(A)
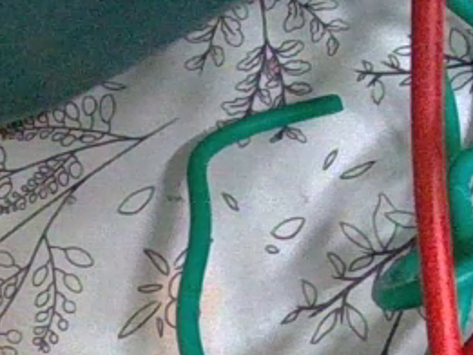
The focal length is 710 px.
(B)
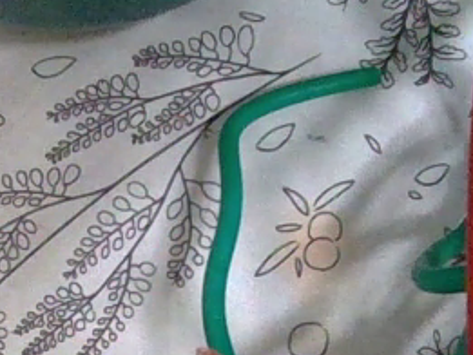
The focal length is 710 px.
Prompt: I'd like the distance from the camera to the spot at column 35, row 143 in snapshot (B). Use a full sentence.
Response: The image puts the spot at column 35, row 143 in snapshot (B) at a depth of 108 millimeters.

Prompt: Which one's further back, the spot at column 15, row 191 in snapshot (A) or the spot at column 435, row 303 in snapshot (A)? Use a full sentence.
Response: Measured from the camera, the farther of the spot at column 15, row 191 in snapshot (A) and the spot at column 435, row 303 in snapshot (A) is the spot at column 15, row 191 in snapshot (A).

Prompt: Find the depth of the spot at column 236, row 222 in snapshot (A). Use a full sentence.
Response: From where the picture was taken, the spot at column 236, row 222 in snapshot (A) is about 107 millimeters away.

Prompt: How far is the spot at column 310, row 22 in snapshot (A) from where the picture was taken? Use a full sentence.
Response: The estimated depth of the spot at column 310, row 22 in snapshot (A) from the camera is 118 millimeters.

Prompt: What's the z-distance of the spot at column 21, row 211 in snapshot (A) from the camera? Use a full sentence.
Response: The distance from the camera to the spot at column 21, row 211 in snapshot (A) comes out to 108 millimeters.

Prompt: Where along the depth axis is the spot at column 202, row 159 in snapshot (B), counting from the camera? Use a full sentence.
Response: The distance between the lens and the spot at column 202, row 159 in snapshot (B) is 107 millimeters.

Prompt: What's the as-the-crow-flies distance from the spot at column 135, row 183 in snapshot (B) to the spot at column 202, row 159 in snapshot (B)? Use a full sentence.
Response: The 3D distance between the spot at column 135, row 183 in snapshot (B) and the spot at column 202, row 159 in snapshot (B) comes to 11 millimeters.

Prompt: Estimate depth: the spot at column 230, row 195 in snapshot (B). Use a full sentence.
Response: The spot at column 230, row 195 in snapshot (B) is at a depth of 104 millimeters.

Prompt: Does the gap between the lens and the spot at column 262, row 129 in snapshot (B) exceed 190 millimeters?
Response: No

